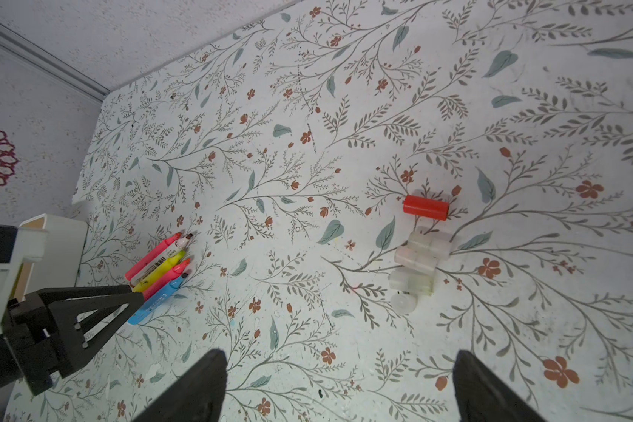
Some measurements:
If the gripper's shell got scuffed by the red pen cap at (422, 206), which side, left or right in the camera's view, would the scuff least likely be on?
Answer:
Left
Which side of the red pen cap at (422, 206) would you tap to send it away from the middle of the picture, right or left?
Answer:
Left
